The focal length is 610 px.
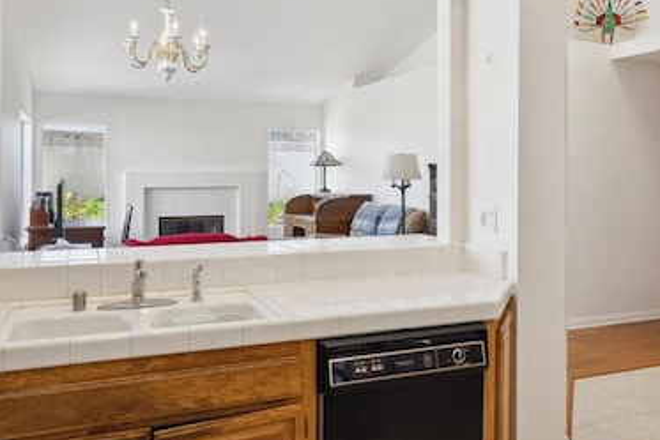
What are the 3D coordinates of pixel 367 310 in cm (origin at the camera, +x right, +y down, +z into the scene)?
(12, 29, 203)

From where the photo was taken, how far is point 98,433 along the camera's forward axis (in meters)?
1.72

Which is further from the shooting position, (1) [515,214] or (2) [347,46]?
(2) [347,46]

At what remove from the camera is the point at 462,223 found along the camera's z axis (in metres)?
2.79

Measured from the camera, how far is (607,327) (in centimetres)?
527

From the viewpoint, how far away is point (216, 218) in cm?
971

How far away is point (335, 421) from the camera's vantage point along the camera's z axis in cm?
196

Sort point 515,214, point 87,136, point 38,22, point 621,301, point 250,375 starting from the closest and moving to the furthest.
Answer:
point 250,375 → point 515,214 → point 621,301 → point 38,22 → point 87,136

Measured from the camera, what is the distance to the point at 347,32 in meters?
7.69

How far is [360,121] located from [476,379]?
6.74 metres

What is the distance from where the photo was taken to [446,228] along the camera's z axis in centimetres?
280

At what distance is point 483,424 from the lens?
86.7 inches

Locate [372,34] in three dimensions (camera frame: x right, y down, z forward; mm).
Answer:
(551, -2412, 7794)

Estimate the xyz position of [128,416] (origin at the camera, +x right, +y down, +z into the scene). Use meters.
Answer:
(-0.56, 0.54, 1.74)

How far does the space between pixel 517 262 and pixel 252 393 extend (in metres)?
1.20

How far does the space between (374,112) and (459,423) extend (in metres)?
6.36

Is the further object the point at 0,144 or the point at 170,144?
the point at 170,144

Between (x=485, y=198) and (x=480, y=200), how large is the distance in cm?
4

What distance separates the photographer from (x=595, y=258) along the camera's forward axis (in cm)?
527

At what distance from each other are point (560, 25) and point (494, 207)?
2.60ft

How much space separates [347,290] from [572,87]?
3647 millimetres

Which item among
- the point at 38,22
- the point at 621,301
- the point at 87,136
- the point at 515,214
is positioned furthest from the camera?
the point at 87,136
